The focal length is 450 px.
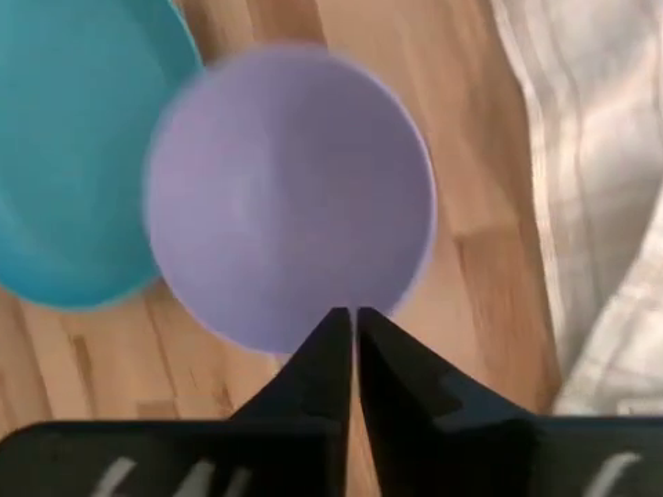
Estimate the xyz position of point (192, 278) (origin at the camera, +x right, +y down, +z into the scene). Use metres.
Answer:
(-0.077, 0.017, 0.247)

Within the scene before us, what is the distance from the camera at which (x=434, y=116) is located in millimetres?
262

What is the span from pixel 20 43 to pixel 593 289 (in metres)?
0.435

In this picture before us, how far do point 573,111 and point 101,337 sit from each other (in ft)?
1.176

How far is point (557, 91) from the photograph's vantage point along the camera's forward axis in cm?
23.3

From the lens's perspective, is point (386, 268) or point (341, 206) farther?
point (341, 206)

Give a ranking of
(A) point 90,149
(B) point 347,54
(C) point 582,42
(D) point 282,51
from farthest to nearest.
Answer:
(A) point 90,149 > (B) point 347,54 > (C) point 582,42 > (D) point 282,51

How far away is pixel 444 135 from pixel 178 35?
0.594 feet

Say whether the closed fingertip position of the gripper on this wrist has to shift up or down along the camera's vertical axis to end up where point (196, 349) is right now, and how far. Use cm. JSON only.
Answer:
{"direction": "down", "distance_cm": 5.6}

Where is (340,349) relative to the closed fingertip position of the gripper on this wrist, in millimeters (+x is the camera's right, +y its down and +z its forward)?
(-5, 0, -29)

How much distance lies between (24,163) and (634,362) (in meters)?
0.441

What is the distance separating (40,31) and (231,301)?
268 millimetres

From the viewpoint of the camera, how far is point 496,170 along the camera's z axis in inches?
10.11

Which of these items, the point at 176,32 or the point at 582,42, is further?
the point at 176,32

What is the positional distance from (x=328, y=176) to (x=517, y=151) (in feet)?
0.355

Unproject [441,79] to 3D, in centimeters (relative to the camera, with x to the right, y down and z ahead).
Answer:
(6.3, -9.7, 25.9)

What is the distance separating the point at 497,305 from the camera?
26.5 centimetres

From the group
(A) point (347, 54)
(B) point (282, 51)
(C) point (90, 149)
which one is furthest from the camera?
(C) point (90, 149)

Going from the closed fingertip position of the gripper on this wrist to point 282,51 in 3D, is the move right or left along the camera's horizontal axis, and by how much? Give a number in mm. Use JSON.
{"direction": "left", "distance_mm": 30}

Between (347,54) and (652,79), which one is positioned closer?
(652,79)

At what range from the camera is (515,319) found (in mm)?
264

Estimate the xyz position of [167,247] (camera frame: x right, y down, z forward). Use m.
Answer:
(-0.089, 0.000, 0.241)

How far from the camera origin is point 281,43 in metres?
0.282

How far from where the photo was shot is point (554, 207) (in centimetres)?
24.6

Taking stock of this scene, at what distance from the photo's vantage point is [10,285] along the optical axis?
12.99 inches

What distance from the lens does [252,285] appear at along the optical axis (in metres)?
0.269

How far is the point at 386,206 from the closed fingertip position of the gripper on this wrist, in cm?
15.1
